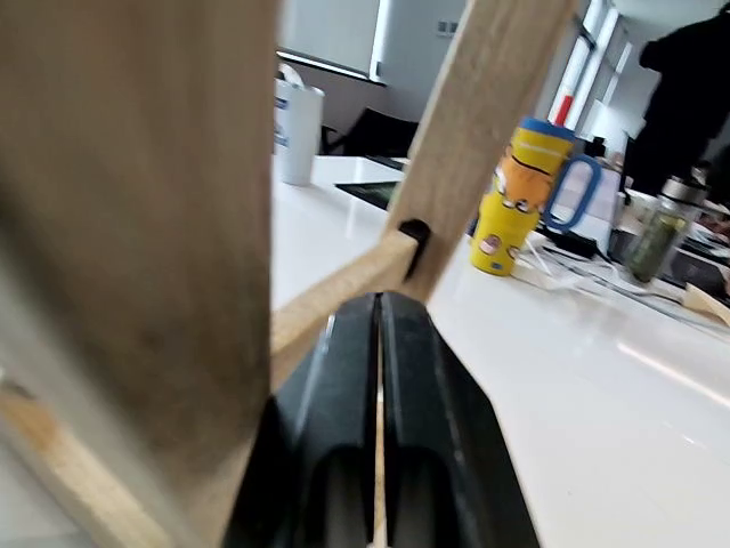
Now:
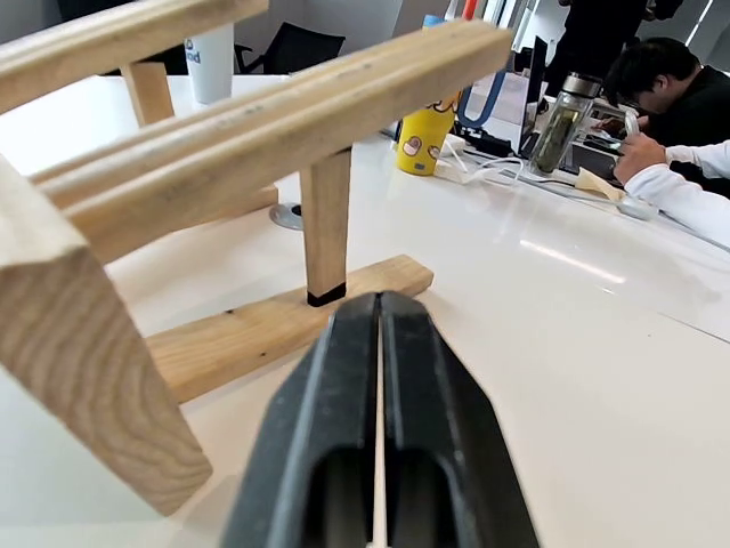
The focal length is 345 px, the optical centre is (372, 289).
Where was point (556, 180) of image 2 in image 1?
[657, 294]
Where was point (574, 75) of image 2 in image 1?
[674, 180]
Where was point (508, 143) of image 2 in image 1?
[594, 242]
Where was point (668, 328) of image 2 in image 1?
out of view
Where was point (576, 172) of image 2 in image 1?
[681, 285]
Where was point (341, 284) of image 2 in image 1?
hidden
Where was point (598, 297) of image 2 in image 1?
out of view
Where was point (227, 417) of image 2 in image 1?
out of view
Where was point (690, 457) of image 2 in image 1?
out of view
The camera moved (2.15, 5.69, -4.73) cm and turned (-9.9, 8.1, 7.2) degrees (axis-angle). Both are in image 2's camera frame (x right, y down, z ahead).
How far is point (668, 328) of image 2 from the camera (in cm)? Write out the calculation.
Match in image 1: out of view, so can't triangulate
Estimated depth ≈ 34.1 cm
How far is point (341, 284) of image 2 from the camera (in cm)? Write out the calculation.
Match in image 1: hidden, so can't triangulate
Estimated depth ≈ 22.1 cm
